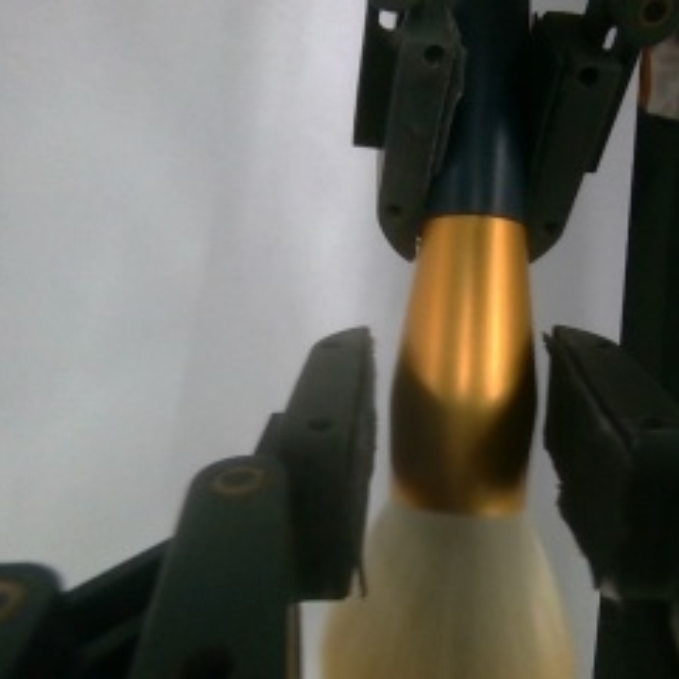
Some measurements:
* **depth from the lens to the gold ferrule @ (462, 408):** 3 inches
